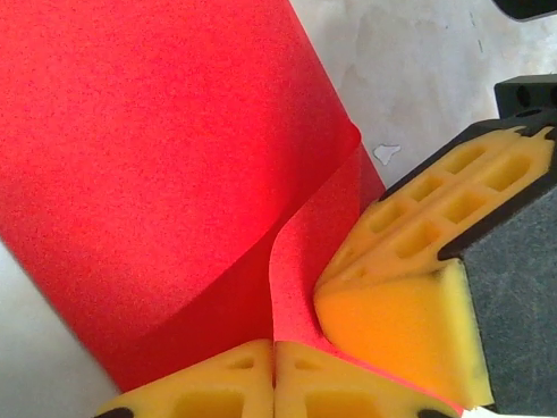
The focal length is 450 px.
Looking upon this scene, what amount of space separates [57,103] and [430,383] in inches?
3.64

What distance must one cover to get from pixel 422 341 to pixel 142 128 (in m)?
0.072

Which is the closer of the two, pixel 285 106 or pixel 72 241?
pixel 72 241

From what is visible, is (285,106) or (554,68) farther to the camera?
(554,68)

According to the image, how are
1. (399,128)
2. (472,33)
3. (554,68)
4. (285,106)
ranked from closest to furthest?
(285,106) < (399,128) < (472,33) < (554,68)

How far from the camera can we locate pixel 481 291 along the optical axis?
0.272 feet

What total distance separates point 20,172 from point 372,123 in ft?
0.352

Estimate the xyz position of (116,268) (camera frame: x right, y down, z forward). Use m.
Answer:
(-0.031, 0.011, 0.084)

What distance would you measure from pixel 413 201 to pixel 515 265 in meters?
0.035

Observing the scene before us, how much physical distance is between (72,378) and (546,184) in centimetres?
9.0

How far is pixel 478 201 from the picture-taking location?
93mm

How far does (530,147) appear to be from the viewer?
0.095 metres

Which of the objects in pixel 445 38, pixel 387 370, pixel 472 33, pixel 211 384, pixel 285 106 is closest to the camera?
pixel 211 384

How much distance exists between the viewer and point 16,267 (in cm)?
7.3

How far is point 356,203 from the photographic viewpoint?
0.433 ft

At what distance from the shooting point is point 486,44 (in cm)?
22.7

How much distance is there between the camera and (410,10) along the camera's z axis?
0.178 m

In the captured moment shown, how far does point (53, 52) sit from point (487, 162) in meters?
0.094

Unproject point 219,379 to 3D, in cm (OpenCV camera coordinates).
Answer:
(-1.0, 2.8, 7.4)

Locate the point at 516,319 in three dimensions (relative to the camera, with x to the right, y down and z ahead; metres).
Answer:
(0.045, 0.021, 0.084)

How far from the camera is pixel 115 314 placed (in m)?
0.083

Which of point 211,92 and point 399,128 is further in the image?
point 399,128

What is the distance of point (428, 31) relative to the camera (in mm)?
186
